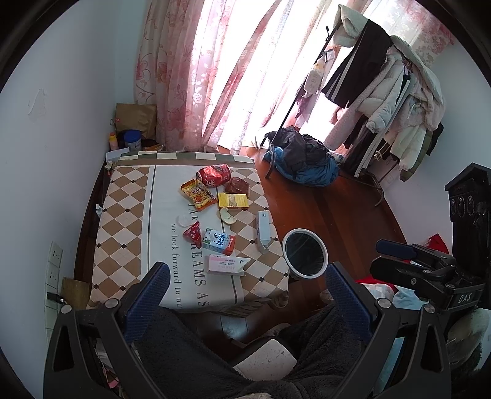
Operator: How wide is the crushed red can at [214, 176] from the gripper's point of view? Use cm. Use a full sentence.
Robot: The crushed red can at [214, 176] has a width of 7.2 centimetres.
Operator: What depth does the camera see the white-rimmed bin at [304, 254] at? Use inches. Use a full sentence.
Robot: Looking through the camera, the white-rimmed bin at [304, 254] is about 36.5 inches away.
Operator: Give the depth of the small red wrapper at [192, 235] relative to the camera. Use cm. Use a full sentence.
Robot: The small red wrapper at [192, 235] is at a depth of 48.1 centimetres.
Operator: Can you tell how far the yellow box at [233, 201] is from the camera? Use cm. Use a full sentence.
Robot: The distance between the lens and the yellow box at [233, 201] is 60.2 centimetres.
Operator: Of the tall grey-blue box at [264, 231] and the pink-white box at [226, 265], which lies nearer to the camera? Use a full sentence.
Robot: Looking at the tall grey-blue box at [264, 231] and the pink-white box at [226, 265], what sits nearer the lens is the pink-white box.
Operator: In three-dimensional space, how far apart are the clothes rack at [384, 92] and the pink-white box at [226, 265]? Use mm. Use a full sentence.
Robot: Taking depth into account, the clothes rack at [384, 92] and the pink-white box at [226, 265] are 1247 millimetres apart.
